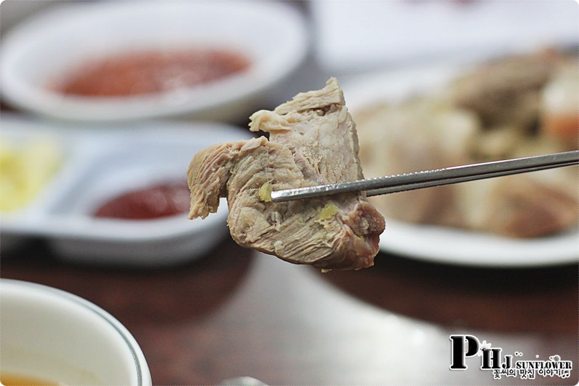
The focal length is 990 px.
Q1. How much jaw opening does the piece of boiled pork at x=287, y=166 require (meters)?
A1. I'd estimate 0.057 meters.

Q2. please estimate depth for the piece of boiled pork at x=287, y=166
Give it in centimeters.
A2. Around 31.3 centimeters.

